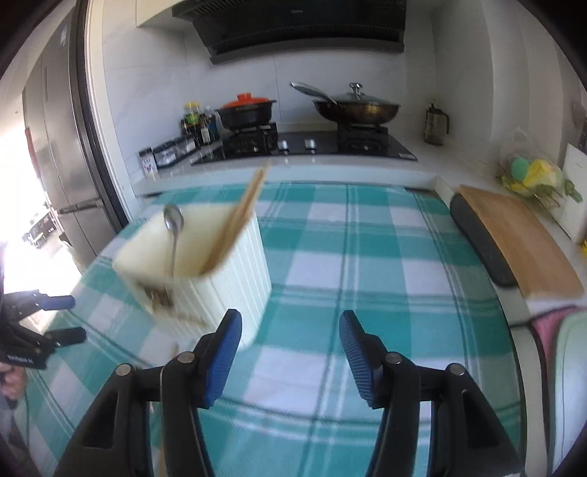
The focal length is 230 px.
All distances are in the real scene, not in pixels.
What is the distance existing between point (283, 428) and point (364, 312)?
174 millimetres

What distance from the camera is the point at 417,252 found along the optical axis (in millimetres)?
346

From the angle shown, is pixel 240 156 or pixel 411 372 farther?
pixel 240 156

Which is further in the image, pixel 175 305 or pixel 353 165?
pixel 353 165

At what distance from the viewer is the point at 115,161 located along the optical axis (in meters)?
0.59

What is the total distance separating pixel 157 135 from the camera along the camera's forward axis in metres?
0.78

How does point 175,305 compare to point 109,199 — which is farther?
point 109,199

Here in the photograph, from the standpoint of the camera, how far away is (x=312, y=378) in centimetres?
21.8

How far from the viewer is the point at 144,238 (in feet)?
0.84

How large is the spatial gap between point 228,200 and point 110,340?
429 mm

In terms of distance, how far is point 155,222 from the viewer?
0.895ft

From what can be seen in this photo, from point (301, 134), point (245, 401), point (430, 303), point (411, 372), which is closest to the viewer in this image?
point (411, 372)

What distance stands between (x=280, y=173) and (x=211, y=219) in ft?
1.17

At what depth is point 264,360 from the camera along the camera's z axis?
0.789 ft

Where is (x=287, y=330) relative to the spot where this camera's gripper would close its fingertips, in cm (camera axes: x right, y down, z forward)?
(-0.4, 5.9, 14.0)

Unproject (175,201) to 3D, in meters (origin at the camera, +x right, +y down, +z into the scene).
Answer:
(-0.348, -0.160, 0.615)

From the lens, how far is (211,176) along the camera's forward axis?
24.51 inches

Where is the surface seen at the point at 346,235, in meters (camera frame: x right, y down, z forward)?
(0.104, -0.033, 0.402)

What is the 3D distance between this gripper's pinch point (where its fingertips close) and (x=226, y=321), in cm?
4.2

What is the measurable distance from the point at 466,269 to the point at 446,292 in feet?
0.28

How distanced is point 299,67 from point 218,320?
1113 mm

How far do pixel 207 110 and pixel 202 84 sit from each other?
185 millimetres

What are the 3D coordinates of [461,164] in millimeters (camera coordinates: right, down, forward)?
(586, -304, 556)

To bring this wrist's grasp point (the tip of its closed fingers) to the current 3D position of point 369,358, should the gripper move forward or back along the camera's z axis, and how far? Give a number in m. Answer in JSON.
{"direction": "back", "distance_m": 0.054}

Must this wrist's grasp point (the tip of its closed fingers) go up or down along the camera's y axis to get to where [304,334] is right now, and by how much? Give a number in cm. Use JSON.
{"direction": "down", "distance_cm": 6.2}

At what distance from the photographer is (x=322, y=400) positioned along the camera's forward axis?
197 mm

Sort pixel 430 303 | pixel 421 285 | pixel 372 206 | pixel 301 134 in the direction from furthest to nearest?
pixel 301 134
pixel 372 206
pixel 421 285
pixel 430 303
